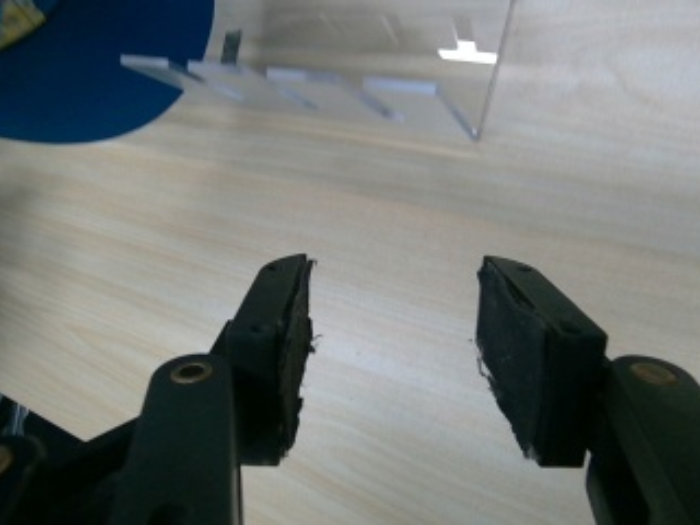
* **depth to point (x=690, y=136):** 17 centimetres
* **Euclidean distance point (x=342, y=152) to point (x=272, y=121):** 4 centimetres
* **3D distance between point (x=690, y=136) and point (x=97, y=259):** 32 centimetres
